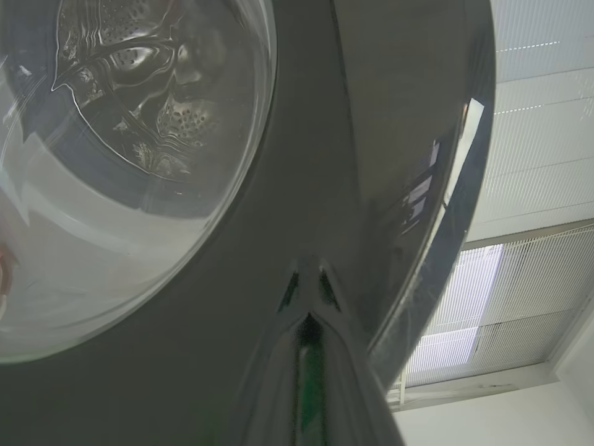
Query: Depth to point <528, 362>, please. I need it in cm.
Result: 233.5 centimetres.
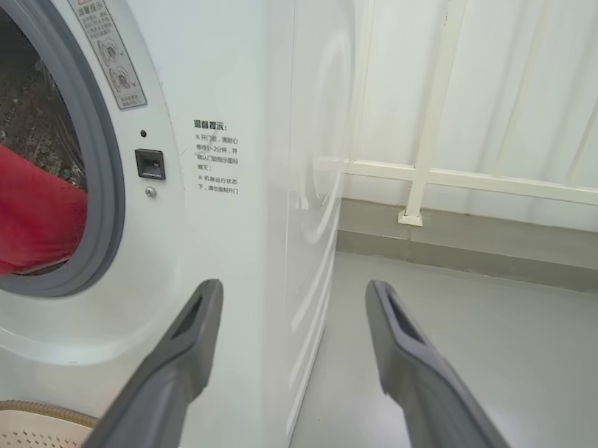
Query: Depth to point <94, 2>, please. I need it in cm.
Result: 21.7 centimetres.
